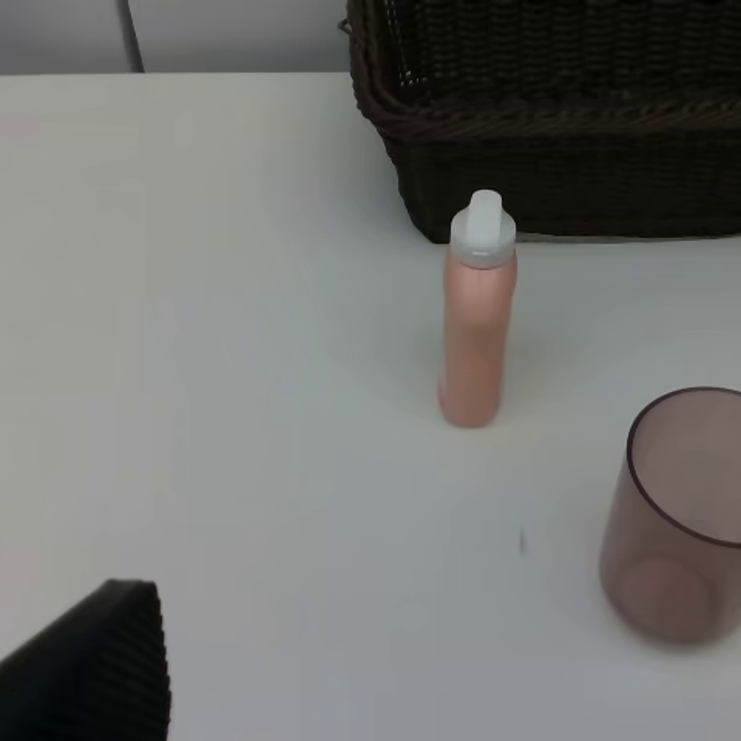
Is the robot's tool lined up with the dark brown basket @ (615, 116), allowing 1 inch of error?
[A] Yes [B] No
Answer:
[B]
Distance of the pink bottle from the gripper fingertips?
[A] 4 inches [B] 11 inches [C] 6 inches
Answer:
[B]
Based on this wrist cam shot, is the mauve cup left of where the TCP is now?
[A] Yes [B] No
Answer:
[B]
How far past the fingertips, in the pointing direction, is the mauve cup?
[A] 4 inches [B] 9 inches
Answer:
[B]
